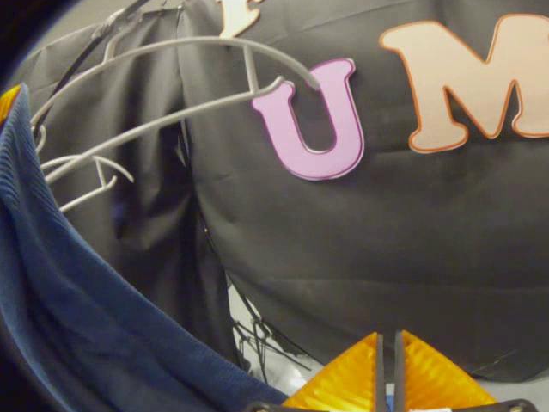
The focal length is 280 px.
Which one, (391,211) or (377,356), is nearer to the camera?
(377,356)

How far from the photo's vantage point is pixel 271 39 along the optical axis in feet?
1.960

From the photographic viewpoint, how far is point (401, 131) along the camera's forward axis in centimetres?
46.6

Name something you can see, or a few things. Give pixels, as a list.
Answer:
- dark blue knitted garment (66,296)

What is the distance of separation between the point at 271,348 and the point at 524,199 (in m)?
1.072

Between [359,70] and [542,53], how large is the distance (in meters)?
0.366

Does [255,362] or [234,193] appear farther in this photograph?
[255,362]

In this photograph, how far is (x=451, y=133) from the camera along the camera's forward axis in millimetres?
404

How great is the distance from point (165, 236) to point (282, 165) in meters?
0.453

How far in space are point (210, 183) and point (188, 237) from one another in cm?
21.6

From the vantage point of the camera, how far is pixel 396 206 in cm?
52.3

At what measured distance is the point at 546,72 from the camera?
243 mm

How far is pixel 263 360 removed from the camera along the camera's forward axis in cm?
103.8

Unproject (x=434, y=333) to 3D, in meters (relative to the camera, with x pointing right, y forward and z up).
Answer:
(0.390, 0.555, -0.386)

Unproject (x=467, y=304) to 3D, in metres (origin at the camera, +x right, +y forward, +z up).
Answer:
(0.424, 0.472, -0.261)

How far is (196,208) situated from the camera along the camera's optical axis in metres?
0.943

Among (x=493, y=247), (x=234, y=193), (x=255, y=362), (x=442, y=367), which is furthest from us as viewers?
(x=255, y=362)

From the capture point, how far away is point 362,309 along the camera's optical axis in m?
0.656
